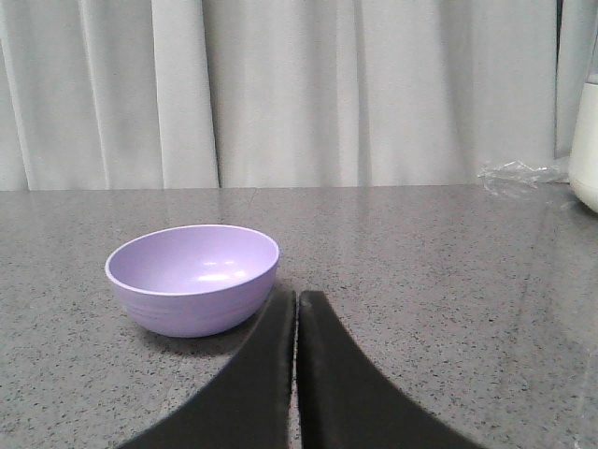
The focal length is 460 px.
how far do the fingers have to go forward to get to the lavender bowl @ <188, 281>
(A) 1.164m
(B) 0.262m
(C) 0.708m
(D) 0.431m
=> (B)
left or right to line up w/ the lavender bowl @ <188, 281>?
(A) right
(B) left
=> (B)
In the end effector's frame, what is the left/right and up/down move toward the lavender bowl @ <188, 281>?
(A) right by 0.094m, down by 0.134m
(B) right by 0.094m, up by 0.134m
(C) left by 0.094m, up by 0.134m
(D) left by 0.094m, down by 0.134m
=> (D)
